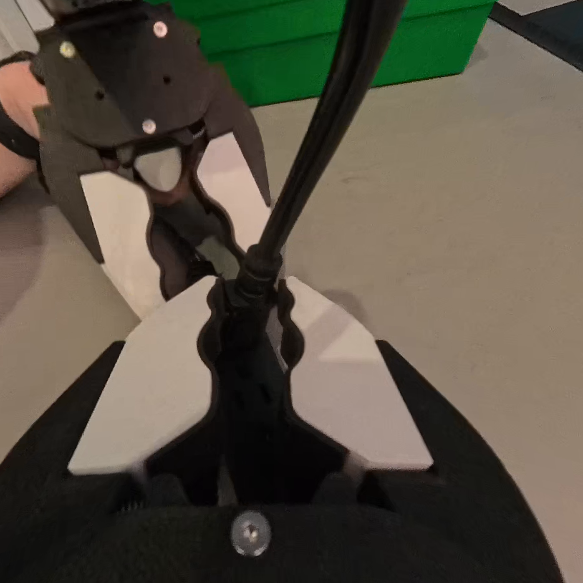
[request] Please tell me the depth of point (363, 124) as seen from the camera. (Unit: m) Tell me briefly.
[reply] 0.295 meters.
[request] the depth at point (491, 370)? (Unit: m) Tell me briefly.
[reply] I'd estimate 0.178 meters.
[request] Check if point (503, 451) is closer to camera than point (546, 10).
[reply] yes
